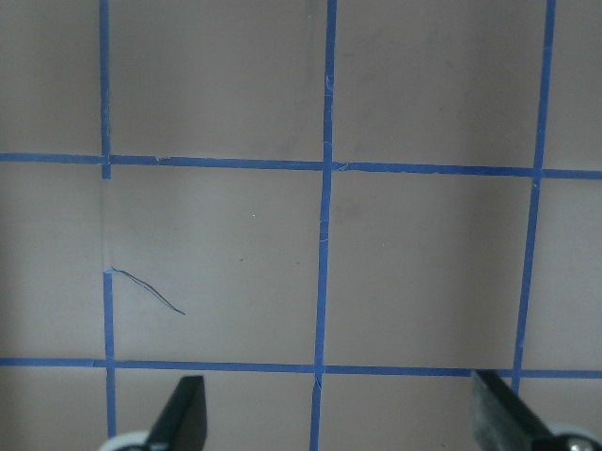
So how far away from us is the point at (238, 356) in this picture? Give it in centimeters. 52.0cm or so.
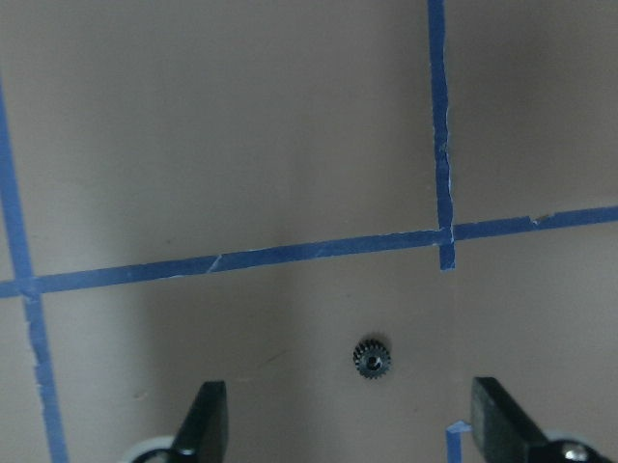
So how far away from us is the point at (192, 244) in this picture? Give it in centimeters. 25.7cm or so.
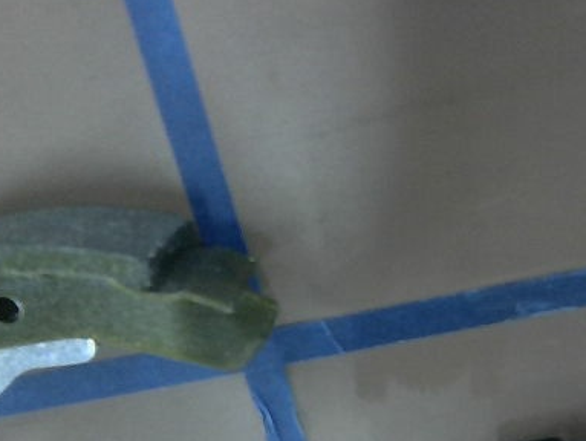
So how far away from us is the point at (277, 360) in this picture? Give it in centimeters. 17.8cm or so.
